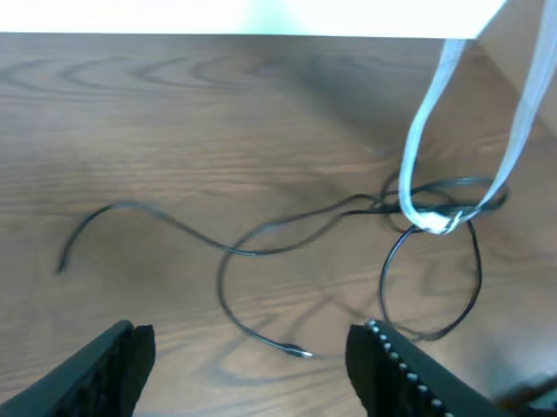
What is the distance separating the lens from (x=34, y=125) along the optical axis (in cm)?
49.0

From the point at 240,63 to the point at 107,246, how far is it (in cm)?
42.2

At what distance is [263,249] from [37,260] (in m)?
0.274

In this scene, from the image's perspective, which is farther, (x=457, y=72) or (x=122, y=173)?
(x=457, y=72)

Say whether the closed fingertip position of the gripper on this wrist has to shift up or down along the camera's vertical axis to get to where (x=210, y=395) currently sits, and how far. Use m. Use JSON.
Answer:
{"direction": "down", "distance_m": 0.169}

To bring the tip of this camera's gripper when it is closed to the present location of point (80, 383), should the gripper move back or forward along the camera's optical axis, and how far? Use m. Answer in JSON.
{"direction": "back", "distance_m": 0.030}

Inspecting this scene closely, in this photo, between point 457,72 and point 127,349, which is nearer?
point 127,349

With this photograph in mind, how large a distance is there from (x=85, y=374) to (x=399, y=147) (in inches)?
27.94

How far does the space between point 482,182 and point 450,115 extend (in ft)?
0.565

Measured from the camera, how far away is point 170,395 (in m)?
0.388

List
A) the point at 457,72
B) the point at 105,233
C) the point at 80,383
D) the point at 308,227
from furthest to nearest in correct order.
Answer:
the point at 457,72 → the point at 308,227 → the point at 105,233 → the point at 80,383

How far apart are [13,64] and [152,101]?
20.7 centimetres

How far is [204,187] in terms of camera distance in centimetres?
53.1

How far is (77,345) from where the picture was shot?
380 millimetres

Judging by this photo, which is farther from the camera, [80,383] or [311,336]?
[311,336]

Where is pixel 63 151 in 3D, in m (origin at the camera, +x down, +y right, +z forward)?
(-0.077, -0.290, 0.486)

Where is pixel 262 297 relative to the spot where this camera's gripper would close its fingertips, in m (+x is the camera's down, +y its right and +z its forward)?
(0.078, -0.013, 0.382)

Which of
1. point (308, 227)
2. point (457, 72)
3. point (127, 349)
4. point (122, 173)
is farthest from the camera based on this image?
point (457, 72)

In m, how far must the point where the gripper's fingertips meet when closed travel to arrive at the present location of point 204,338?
0.362

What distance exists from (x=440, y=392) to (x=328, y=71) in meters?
0.767

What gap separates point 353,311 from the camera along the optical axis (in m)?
0.510

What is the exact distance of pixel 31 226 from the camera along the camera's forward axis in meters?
0.424

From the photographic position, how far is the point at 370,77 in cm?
80.0

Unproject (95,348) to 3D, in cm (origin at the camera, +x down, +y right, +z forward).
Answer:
(2.9, -3.8, 7.5)

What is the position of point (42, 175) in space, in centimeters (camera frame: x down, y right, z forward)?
(-4.2, -30.3, 46.0)

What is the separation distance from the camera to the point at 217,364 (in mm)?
420

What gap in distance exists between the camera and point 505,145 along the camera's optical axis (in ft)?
2.714
